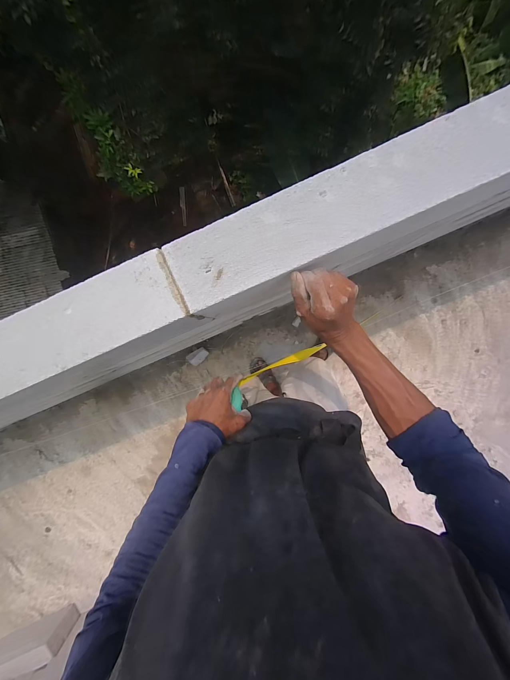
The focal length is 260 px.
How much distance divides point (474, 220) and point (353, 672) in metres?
1.865

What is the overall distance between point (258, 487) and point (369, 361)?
0.227 meters

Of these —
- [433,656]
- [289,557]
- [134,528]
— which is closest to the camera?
[433,656]

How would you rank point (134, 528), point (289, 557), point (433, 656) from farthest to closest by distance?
point (134, 528) > point (289, 557) > point (433, 656)

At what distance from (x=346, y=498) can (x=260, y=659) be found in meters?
0.173

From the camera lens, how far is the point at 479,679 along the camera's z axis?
13.0cm

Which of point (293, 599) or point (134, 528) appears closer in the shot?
point (293, 599)

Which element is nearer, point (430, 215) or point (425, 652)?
point (425, 652)

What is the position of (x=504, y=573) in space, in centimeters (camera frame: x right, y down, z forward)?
(18.6, 17.4, 19.4)

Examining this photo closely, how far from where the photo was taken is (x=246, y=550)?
0.721 ft

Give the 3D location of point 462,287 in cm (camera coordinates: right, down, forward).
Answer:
(110.6, -27.8, 138.7)

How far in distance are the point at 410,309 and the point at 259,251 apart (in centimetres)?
135.1

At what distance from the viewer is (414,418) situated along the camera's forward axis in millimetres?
356

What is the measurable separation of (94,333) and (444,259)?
163.9cm

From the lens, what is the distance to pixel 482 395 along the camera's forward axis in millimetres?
1419

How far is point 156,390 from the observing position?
146.9 centimetres

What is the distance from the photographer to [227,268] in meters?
0.345

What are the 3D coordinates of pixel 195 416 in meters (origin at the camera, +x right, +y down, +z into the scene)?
(-0.101, 0.131, 0.443)

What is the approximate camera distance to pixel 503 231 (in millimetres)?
1392

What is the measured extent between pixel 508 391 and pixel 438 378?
1.289 ft

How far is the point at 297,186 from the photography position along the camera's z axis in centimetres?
33.5

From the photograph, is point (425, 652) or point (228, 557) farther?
point (228, 557)

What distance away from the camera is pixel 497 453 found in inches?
56.04
